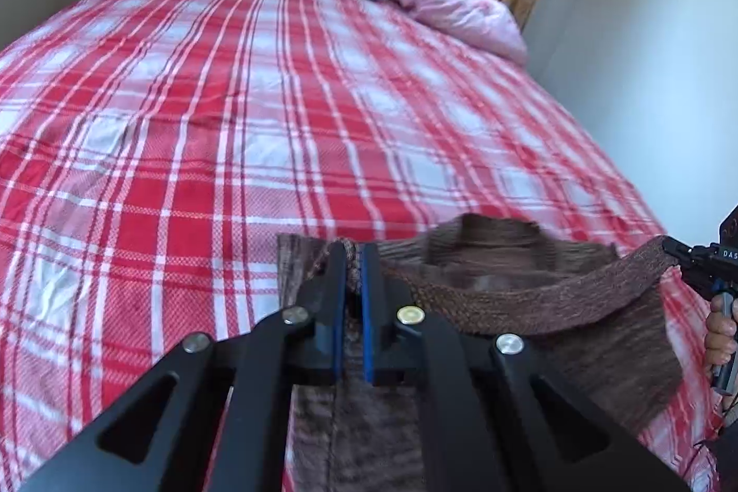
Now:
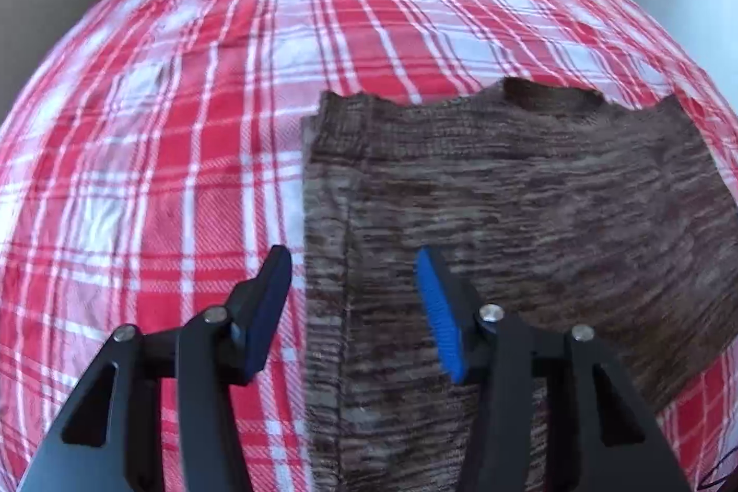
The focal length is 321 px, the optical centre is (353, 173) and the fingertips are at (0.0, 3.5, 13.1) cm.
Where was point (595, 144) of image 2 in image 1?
[531, 276]
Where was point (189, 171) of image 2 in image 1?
[156, 262]
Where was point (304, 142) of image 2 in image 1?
[280, 260]
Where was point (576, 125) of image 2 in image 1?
[515, 257]
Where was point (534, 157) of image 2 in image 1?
[480, 289]
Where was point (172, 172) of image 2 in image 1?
[136, 258]
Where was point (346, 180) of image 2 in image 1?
[318, 302]
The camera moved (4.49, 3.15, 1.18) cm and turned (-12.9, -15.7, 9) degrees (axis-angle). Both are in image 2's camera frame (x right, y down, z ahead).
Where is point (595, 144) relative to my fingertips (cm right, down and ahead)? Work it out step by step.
In image 1: (531, 276)
Lens distortion: too large to triangulate
Depth ≈ 19.6 cm
Right of the camera ≈ 18.8 cm
Down from the camera ≈ -2.2 cm
From the fingertips = (right, down, depth) − fingertips = (18.8, -2.2, 19.6) − (0.0, 3.5, 13.1) = (18.8, -5.7, 6.5) cm
Between the fingers? no
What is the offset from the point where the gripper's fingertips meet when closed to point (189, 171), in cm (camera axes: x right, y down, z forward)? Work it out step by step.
In image 1: (156, 262)
Lens distortion: too large to triangulate
Depth ≈ 20.3 cm
Right of the camera ≈ -11.4 cm
Down from the camera ≈ -0.2 cm
From the fingertips = (right, down, depth) − fingertips = (-11.4, -0.2, 20.3) − (0.0, 3.5, 13.1) = (-11.4, -3.7, 7.2) cm
Between the fingers? no
